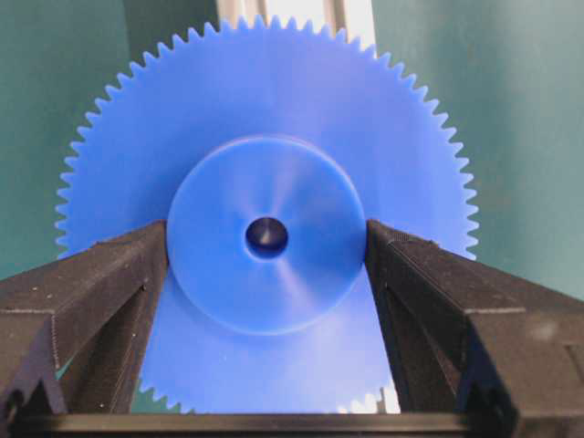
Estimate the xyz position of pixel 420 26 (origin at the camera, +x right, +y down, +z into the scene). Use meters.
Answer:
(0.053, -0.072, 0.222)

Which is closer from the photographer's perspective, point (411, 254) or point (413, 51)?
point (411, 254)

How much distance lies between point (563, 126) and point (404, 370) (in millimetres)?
142

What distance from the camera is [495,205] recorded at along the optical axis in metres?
0.23

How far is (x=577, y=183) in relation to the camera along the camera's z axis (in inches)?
9.03

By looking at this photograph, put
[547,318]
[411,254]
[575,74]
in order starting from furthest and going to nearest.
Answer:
[575,74], [411,254], [547,318]

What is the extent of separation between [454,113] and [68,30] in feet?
0.52

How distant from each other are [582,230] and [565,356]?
0.17 m

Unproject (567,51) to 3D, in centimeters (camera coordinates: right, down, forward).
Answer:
(10.8, -6.2, 21.9)

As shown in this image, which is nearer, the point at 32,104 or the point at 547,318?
the point at 547,318

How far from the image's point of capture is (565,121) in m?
0.23

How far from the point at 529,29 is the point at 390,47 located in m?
0.05

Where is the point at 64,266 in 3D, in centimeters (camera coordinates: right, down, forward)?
(-4.5, 1.1, 12.0)

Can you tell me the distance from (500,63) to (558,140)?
0.125ft

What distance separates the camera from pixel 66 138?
24.6cm

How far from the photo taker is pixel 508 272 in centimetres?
24.0

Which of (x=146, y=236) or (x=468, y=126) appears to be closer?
(x=146, y=236)

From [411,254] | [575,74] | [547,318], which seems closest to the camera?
[547,318]

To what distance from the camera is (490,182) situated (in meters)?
0.23

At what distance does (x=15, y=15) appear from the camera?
0.23 metres

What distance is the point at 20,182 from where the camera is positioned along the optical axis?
0.823 feet

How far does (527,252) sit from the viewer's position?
0.778ft

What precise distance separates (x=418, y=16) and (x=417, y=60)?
0.053ft
